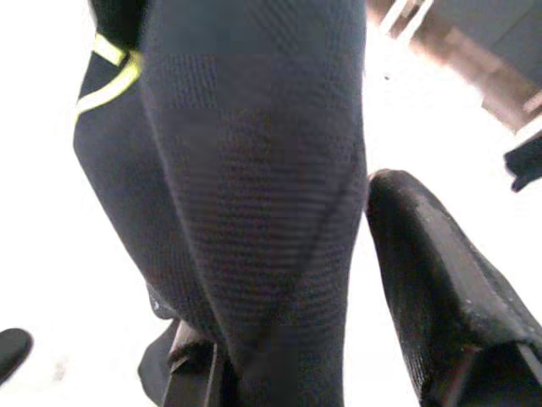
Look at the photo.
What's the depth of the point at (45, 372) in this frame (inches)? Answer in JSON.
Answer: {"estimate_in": 23.5}
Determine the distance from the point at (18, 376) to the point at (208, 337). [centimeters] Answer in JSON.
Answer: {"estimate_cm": 72.2}
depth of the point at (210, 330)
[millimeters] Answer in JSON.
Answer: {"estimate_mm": 63}
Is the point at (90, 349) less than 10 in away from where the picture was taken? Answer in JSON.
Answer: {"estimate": false}
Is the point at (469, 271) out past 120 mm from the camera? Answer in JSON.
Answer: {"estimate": false}
